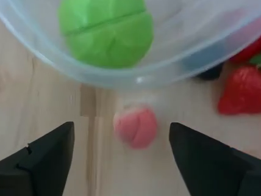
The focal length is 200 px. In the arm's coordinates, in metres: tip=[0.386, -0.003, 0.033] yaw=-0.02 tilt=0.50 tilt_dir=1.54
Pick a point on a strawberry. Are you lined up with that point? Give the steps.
Strawberry: pixel (250, 89)
Spot straight below the gripper: (120, 130)
Gap right in the image: about 0.069 m
Gap up in the image: about 0.022 m
Image right, in the arm's axes = (cos(yaw), sin(yaw)) = (cos(-0.02), sin(-0.02)) = (1.000, -0.020)
Image up, in the arm's axes = (-sin(yaw), cos(yaw)) = (0.020, 1.000)
Move = gap right * image right + gap up * image up = 0.069 * (1.000, -0.020) + 0.022 * (0.020, 1.000) = (0.069, 0.021) m
Target = tip + move = (0.386, -0.003) + (0.069, 0.021) = (0.455, 0.018) m
Length of the move = sqrt(0.069^2 + 0.021^2) = 0.072 m
Lined up (within 0.02 m)? 0.072 >= 0.02, so no
